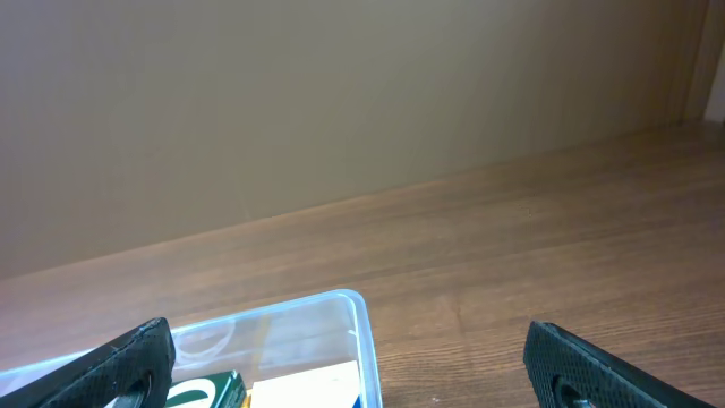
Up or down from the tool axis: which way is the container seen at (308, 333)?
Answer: down
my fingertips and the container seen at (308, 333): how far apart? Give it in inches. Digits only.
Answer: 7.4
